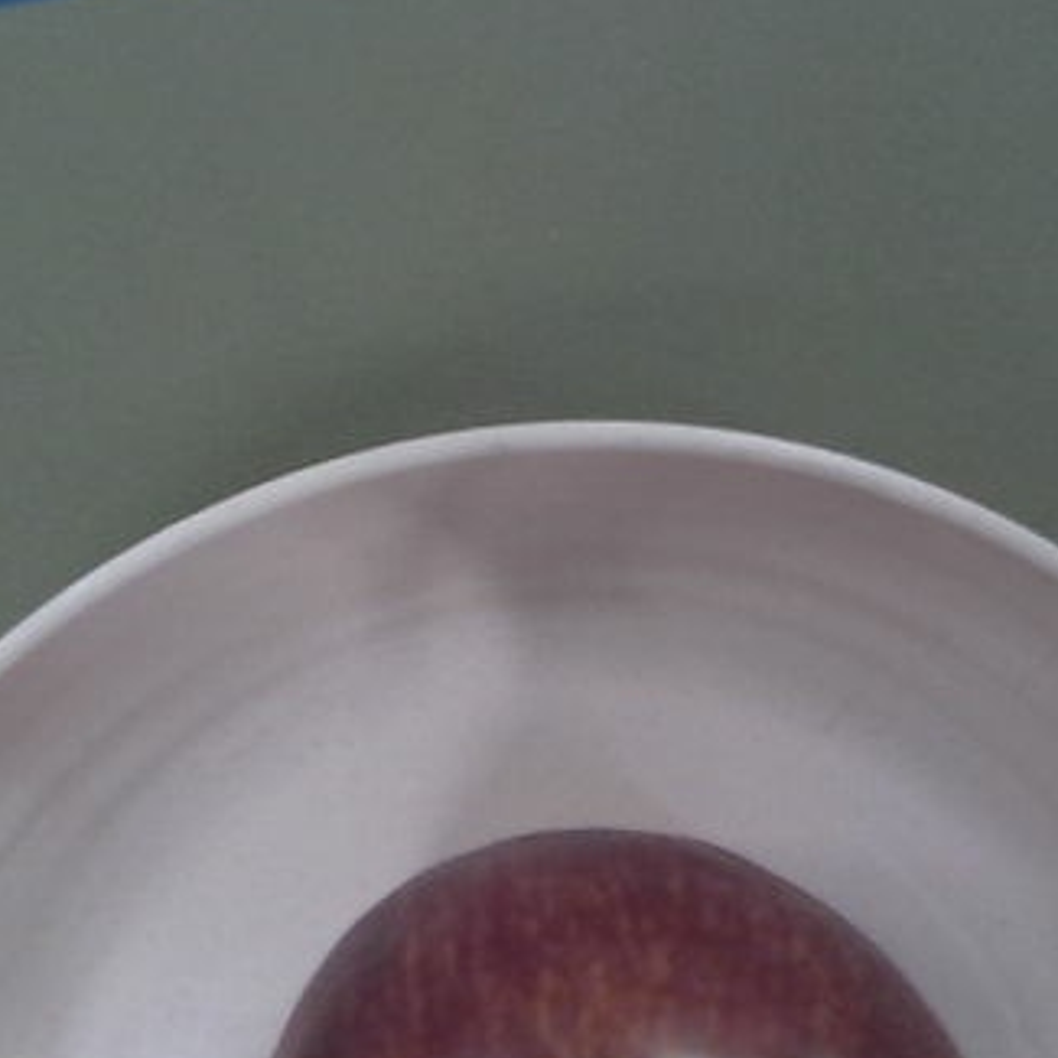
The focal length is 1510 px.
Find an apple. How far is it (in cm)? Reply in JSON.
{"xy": [581, 1017], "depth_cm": 12.8}
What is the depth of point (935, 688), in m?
0.18
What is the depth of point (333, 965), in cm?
14.9
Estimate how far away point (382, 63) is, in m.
0.19
